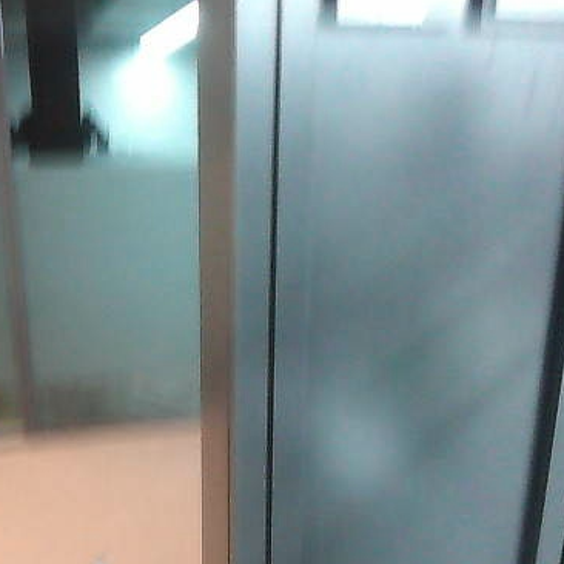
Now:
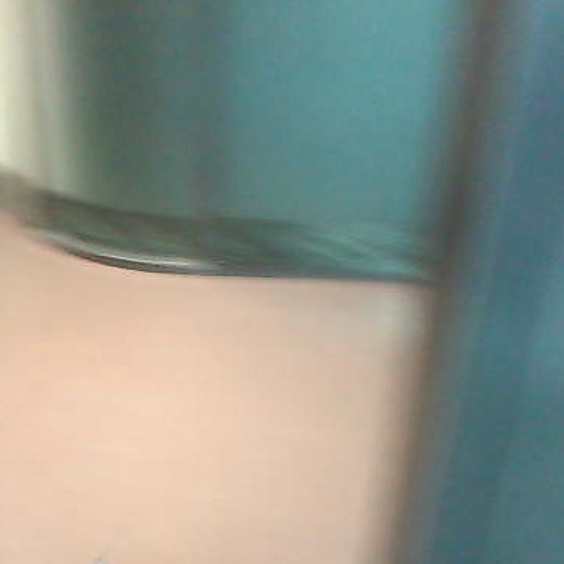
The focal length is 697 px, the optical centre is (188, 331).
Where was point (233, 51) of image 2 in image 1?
[29, 234]
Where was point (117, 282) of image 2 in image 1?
out of view
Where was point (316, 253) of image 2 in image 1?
[135, 408]
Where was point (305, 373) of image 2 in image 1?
[142, 531]
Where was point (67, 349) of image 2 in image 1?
out of view
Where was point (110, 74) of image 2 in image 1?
out of view
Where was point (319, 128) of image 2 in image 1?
[120, 295]
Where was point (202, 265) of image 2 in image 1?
[24, 437]
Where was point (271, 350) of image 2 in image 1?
[106, 513]
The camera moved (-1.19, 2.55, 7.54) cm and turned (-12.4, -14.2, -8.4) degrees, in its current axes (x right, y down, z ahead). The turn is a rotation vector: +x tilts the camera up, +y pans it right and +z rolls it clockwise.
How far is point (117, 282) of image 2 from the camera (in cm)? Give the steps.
Same point in image 1: out of view, so can't triangulate
Depth ≈ 292.2 cm
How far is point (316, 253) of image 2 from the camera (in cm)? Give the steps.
Same point in image 1: (135, 408)
Lens distortion: small
Without the rotation = (135, 408) rotated by (12.4, 14.2, 8.4) degrees = (309, 261)
Disparity in y = 261 - 253 = 8 px, too small to triangulate
Depth ≈ 303.8 cm
